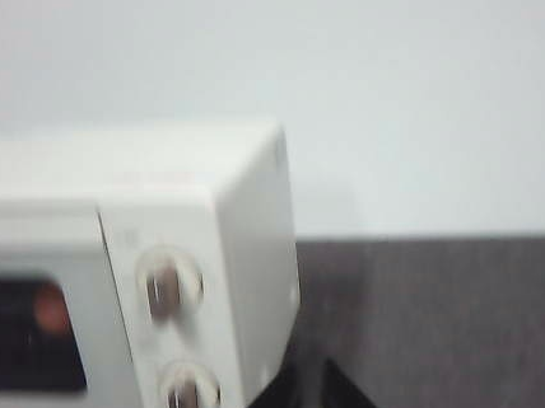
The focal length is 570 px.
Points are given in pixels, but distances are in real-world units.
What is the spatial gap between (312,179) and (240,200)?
40.6cm

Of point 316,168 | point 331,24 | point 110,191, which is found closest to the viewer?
point 110,191

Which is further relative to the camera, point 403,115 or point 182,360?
point 403,115

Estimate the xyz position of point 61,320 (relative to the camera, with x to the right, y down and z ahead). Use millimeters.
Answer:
(-123, 69, 342)

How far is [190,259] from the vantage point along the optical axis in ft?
1.001

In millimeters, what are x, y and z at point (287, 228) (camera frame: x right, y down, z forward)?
(12, 20, 467)

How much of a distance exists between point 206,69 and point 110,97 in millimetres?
131

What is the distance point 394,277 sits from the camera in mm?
630

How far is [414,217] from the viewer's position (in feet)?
2.381

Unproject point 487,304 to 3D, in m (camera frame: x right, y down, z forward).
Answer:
(0.213, 0.100, 0.556)

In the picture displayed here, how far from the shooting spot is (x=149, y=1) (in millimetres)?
693

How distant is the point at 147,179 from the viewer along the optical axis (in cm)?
32.3

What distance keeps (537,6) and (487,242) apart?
273 millimetres

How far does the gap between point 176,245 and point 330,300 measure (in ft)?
1.041

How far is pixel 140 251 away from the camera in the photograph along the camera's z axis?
0.310 meters

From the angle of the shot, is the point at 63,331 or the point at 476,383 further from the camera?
the point at 476,383

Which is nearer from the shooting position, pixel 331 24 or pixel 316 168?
pixel 331 24

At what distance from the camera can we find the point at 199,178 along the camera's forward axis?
0.318 m

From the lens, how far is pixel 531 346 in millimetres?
482

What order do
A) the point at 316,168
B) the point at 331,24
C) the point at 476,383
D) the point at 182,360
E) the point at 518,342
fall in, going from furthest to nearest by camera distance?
the point at 316,168
the point at 331,24
the point at 518,342
the point at 476,383
the point at 182,360

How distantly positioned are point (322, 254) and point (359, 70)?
0.224m

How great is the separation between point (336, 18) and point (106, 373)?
0.476 metres

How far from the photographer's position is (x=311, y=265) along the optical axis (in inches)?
26.69
